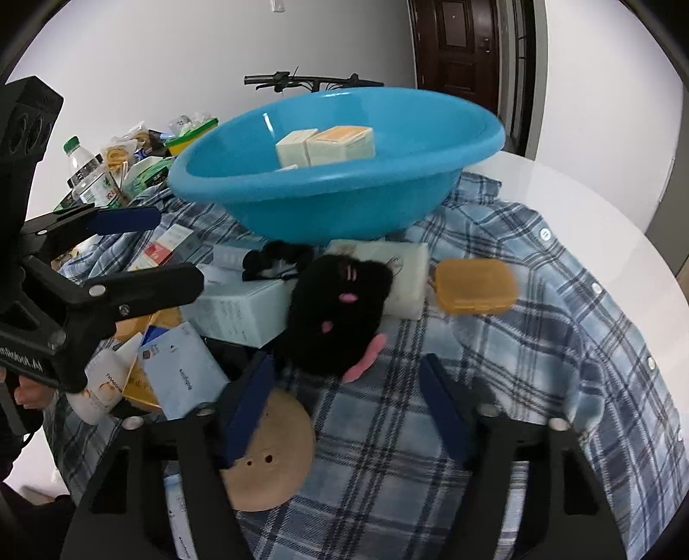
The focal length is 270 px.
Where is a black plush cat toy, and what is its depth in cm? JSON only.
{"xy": [338, 296], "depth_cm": 12.6}
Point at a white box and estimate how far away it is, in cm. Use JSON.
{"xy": [336, 144], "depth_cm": 25.7}
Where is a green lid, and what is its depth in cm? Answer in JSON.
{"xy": [211, 123], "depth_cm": 43.8}
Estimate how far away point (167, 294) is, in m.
0.091
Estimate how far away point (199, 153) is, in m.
0.241
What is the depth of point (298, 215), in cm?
17.5
